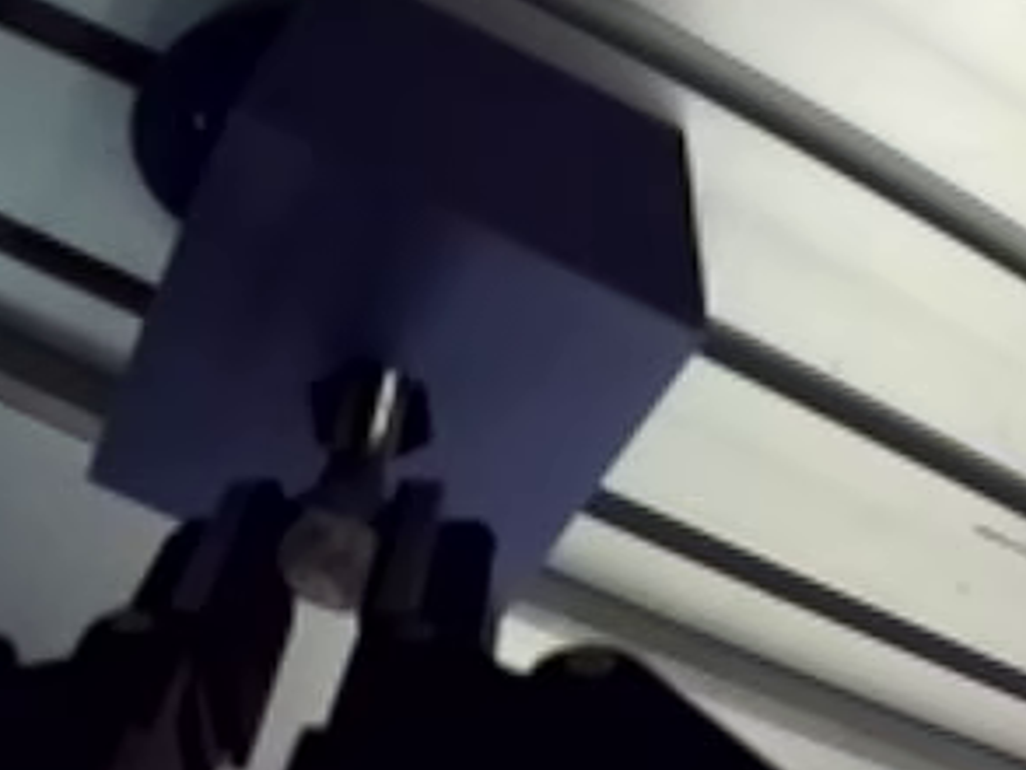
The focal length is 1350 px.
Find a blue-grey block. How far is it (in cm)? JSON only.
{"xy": [439, 229], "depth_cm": 18.5}
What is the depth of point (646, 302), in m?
0.192
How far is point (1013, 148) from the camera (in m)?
0.249
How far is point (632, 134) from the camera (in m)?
0.234
